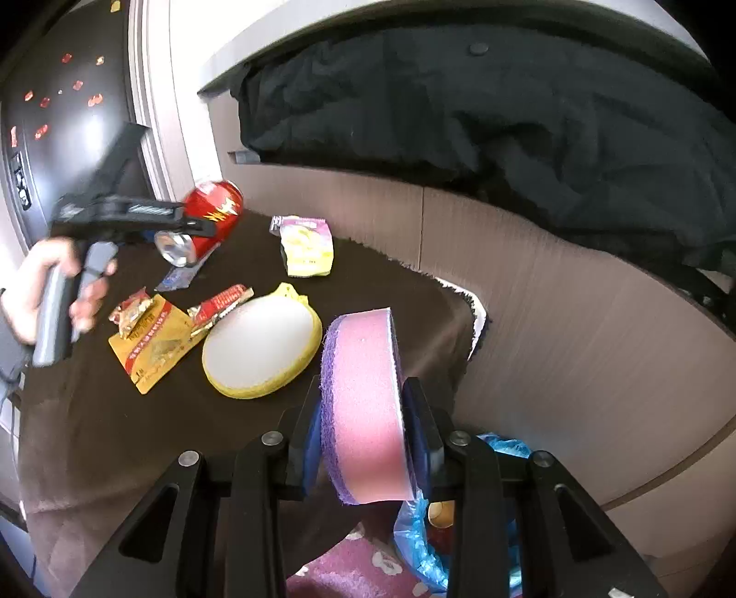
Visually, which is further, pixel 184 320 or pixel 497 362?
pixel 497 362

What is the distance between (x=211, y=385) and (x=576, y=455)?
0.456m

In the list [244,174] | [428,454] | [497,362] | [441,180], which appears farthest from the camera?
[244,174]

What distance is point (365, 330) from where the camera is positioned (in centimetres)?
11.3

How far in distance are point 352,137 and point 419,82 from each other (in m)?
0.098

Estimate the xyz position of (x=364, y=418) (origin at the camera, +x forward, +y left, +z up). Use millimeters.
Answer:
(86, 1, -34)

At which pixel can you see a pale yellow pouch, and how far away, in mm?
(306, 246), 327 mm

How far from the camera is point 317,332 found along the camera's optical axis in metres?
0.219

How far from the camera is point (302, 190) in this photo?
382 millimetres

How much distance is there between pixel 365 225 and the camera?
0.339 meters

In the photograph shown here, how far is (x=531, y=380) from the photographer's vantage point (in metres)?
0.284

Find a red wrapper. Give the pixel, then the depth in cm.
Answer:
(221,304), 23.6 cm

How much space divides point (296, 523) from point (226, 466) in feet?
0.455

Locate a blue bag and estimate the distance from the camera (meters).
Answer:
[423, 543], 0.267 meters

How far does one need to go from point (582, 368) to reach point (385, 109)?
12.37 inches

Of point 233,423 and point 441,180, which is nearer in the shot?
point 233,423

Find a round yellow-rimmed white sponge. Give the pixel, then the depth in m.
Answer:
(262, 341), 0.207 m

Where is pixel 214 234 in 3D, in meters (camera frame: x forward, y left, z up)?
(0.233, 0.145, 0.074)

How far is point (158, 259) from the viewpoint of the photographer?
40.3cm

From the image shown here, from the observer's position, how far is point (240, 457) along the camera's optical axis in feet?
0.209

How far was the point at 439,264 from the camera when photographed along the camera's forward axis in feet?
0.971
